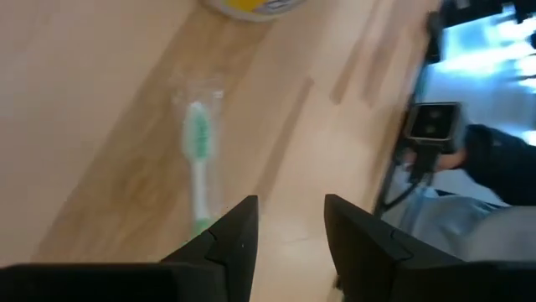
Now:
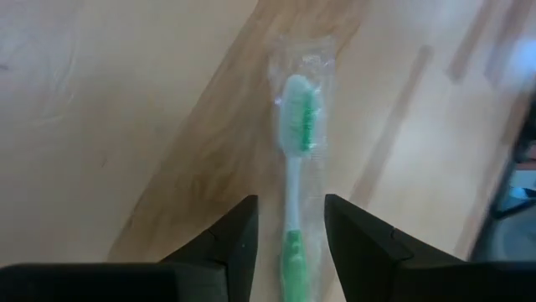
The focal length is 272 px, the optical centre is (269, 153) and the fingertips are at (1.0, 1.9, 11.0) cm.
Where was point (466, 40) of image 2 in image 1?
[342, 73]
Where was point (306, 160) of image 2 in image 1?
[208, 165]
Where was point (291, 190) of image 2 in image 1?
[196, 187]
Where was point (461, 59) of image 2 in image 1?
[341, 87]
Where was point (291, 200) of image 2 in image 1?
[198, 194]
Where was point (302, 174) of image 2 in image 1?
[205, 175]
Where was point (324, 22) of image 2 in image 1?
[218, 63]
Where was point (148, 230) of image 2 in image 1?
[77, 222]
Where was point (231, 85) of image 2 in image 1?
[143, 111]
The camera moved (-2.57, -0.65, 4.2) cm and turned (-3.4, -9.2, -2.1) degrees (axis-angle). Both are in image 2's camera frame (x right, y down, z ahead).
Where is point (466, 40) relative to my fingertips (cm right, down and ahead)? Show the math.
Same point in image 1: (342, 73)
Lens distortion: small
Corrected for the turn = (342, 73) rotated by (3.4, 9.2, 2.1) degrees = (397, 53)
Shift in x = 397 - 466 = -69 px
Pixels from centre = 397 - 269 = 128 px
Depth = (focal length · move right - pixels from centre · move ahead) / shift = (272 · (-2.57) - 128 · 4.2) / (-69) = (-699.04 - 537.6) / (-69) = -1236.64 / (-69) = 17.9 cm
Right of the camera ≈ 13.1 cm
Down from the camera ≈ -7.6 cm
From the fingertips = (right, down, depth) - fingertips = (13.1, -7.6, 17.9) - (1.0, 1.9, 11.0) = (12.1, -9.5, 6.9) cm
Between the fingers? no
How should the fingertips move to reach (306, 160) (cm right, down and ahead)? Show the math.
Same point in image 1: (208, 165)
Lens distortion: small
Corrected for the turn = (208, 165) rotated by (3.4, 9.2, 2.1) degrees = (253, 147)
Shift in x = 253 - 306 = -53 px
Pixels from centre = 253 - 269 = -16 px
Depth = (focal length · move right - pixels from centre · move ahead) / shift = (272 · (-2.57) - (-16) · 4.2) / (-53) = (-699.04 - (-67.2)) / (-53) = -631.84 / (-53) = 11.9 cm
Right of the camera = (x - centre x) · depth / focal length = (306 - 269) · 11.9 / 272 = 1.6 cm
Down from the camera = (y - centre y) · depth / focal length = (160 - 153) · 11.9 / 272 = 0.3 cm
From the fingertips = (right, down, depth) - fingertips = (1.6, 0.3, 11.9) - (1.0, 1.9, 11.0) = (0.6, -1.6, 0.9) cm
Between the fingers? maybe
